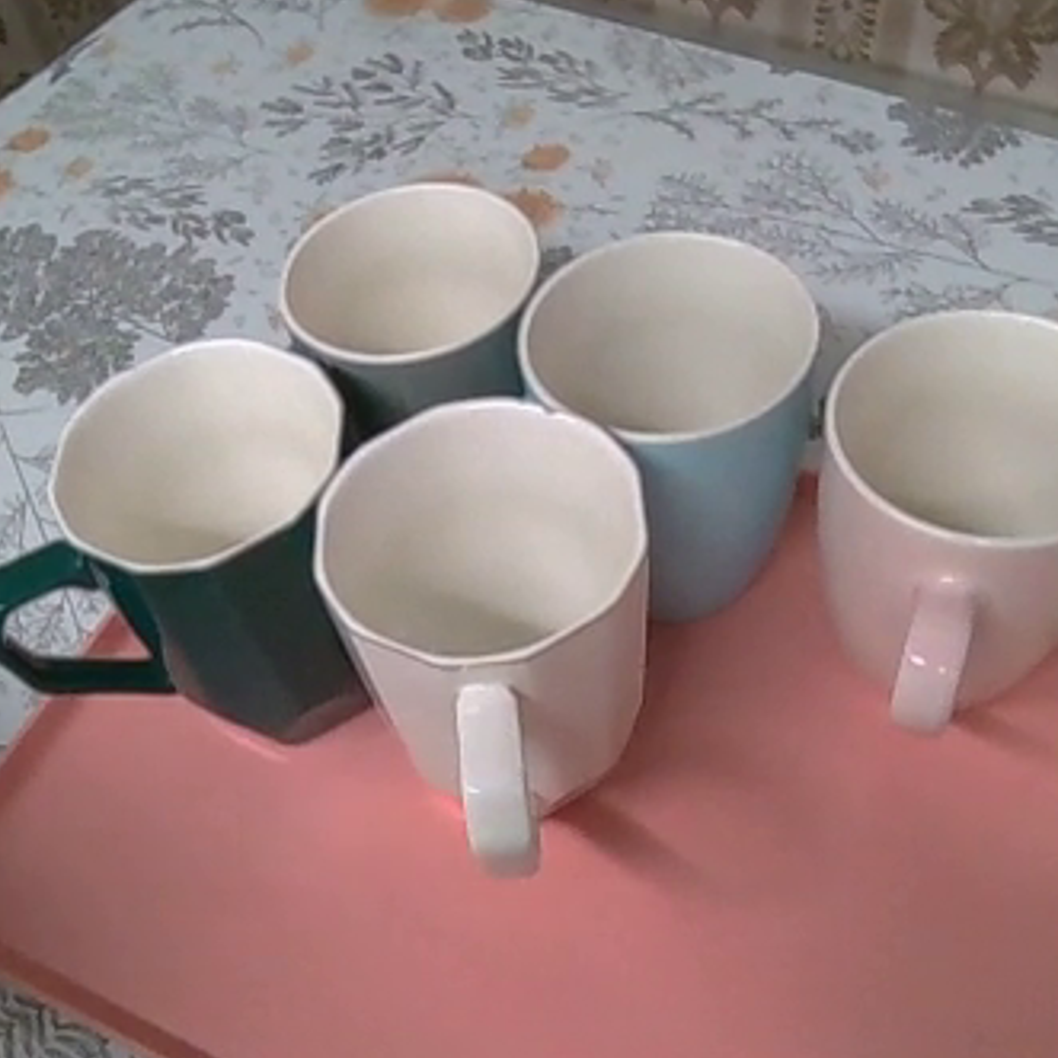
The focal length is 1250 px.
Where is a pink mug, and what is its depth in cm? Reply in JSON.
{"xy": [992, 436], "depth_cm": 34.8}
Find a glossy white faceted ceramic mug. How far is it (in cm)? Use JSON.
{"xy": [481, 554], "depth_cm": 35.1}
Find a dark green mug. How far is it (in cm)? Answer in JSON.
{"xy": [196, 465], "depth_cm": 37.3}
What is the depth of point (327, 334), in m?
0.39
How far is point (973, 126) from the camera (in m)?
0.54
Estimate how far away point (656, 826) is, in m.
0.38
